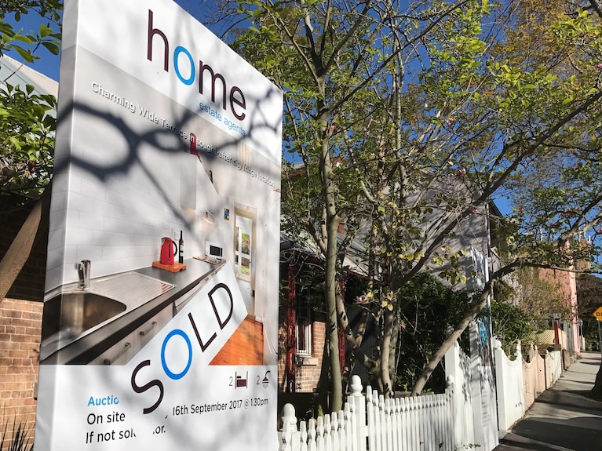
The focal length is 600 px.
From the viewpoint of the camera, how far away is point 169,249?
2587mm

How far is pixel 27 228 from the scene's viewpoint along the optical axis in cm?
276

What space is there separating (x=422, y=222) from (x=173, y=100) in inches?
239

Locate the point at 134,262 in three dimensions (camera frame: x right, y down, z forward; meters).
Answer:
(-0.66, 0.15, 2.39)

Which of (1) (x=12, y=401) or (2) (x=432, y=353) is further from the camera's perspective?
(2) (x=432, y=353)

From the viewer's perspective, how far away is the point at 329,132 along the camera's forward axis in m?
7.19

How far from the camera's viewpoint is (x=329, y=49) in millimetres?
7942

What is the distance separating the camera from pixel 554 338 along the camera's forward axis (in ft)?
118

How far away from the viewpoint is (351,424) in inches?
209

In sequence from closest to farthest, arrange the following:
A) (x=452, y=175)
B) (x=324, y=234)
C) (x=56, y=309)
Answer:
(x=56, y=309) → (x=324, y=234) → (x=452, y=175)

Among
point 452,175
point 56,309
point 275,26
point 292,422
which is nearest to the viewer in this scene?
point 56,309

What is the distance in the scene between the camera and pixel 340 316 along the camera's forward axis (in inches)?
306

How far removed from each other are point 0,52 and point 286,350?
346 inches

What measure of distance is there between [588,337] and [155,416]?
77.5m

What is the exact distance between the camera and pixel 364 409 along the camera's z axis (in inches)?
223

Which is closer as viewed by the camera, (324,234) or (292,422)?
(292,422)

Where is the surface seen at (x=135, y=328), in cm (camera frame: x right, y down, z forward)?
(-66, 41, 237)

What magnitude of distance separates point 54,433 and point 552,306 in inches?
1126

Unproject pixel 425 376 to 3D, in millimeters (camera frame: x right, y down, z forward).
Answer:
(1620, 1968, 7820)

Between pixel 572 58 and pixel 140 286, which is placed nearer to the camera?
pixel 140 286

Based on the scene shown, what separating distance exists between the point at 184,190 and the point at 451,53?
18.4 feet

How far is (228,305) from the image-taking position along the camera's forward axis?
3038 mm

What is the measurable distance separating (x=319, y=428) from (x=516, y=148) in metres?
6.04
